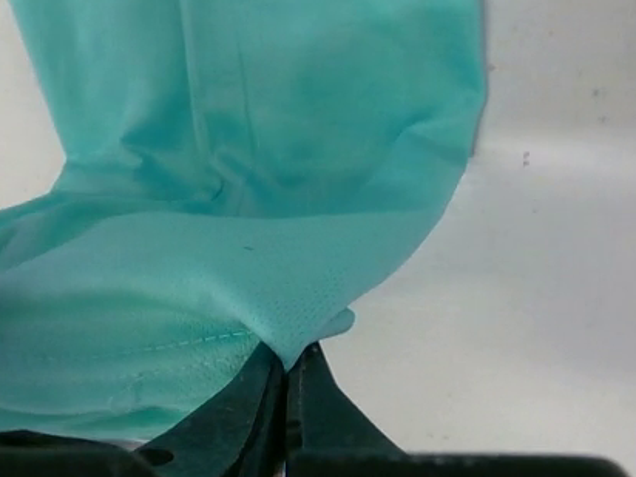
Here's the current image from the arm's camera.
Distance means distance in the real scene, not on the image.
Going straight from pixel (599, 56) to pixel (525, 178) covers two inches.
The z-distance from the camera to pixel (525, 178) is nine inches.
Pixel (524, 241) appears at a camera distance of ten inches.
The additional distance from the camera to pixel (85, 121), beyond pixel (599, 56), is three inches.
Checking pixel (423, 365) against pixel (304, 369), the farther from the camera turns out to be pixel (423, 365).
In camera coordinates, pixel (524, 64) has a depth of nine inches.
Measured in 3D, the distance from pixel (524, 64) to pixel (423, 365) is six inches.
